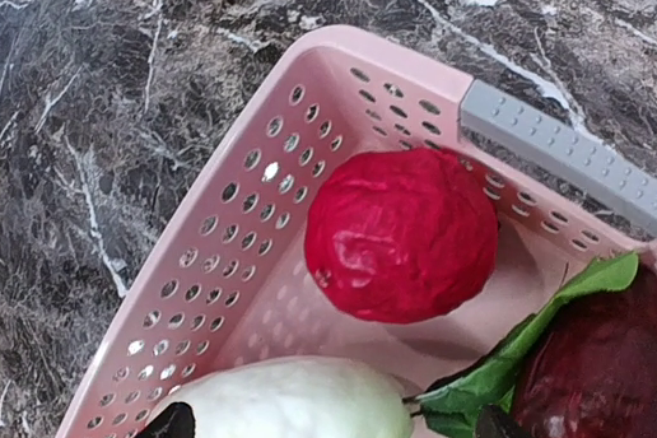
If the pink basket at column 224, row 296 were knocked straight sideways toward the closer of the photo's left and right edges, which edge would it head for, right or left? Left
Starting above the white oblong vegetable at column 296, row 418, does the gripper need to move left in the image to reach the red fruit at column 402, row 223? No
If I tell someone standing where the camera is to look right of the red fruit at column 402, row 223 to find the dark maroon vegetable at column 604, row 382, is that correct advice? Yes
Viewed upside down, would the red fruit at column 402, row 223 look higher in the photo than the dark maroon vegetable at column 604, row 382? No
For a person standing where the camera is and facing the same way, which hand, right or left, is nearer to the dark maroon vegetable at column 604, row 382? Right
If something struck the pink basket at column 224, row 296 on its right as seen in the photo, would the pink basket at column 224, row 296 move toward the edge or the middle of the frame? The edge
